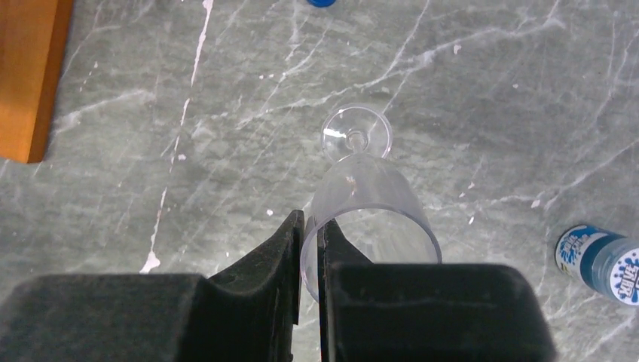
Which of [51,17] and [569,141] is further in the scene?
[569,141]

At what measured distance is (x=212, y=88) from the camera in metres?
0.343

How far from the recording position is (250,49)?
1.111ft

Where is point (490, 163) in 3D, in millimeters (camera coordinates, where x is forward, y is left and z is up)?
(359, -183, 18)

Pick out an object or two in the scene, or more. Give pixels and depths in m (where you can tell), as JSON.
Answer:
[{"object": "clear wine glass", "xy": [369, 192]}, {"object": "small blue bottle", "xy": [599, 264], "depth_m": 0.317}]

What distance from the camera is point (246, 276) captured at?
78 mm

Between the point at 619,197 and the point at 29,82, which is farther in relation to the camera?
the point at 619,197

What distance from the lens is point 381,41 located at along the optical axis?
34.0 centimetres

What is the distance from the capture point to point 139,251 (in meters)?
0.364

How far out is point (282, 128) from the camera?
13.77 inches

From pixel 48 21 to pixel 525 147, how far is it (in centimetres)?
50.4

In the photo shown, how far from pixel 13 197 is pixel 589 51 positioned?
642 millimetres

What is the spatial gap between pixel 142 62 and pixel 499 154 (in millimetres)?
395

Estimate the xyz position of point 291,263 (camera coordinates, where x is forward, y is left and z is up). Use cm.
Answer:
(11.0, 1.1, -2.8)

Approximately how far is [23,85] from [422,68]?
0.401 m

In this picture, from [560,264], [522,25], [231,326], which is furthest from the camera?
[560,264]

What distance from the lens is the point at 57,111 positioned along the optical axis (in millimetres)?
343

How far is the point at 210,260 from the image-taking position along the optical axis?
36.7cm
